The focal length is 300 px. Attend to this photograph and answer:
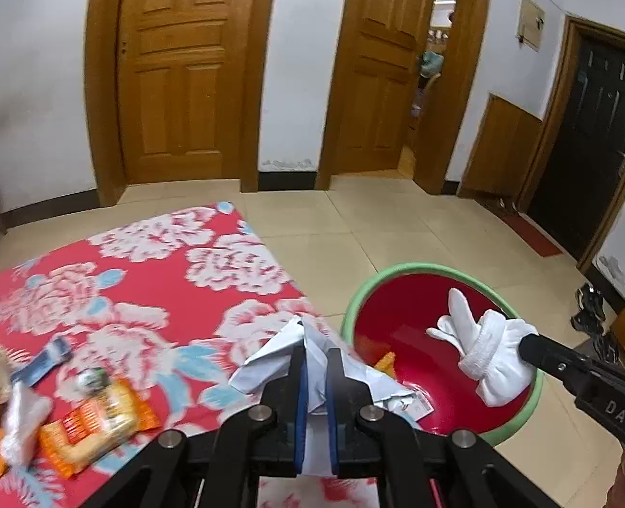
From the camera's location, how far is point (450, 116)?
5.676 ft

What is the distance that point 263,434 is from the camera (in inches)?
2.74

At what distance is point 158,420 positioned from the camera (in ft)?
0.532

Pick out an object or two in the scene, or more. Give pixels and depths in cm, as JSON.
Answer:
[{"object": "doors", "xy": [180, 74], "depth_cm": 135.3}]

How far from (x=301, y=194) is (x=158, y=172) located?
956 mm

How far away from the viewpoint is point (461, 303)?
183mm

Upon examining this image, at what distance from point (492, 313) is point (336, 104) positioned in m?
1.589

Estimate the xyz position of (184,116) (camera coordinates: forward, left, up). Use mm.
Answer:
(1521, 770, 840)

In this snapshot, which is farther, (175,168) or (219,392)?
(175,168)

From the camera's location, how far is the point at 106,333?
0.703 ft

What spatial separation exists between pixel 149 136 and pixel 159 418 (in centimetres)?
185.2

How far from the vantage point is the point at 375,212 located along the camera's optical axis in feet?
5.460

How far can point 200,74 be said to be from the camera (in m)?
1.384

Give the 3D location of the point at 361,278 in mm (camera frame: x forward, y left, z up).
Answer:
(1183, -200, -99)

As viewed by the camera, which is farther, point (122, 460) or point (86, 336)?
point (86, 336)

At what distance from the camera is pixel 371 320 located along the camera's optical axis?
0.376 meters

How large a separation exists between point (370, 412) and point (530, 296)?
1.621m

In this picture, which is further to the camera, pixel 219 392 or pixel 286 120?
pixel 286 120
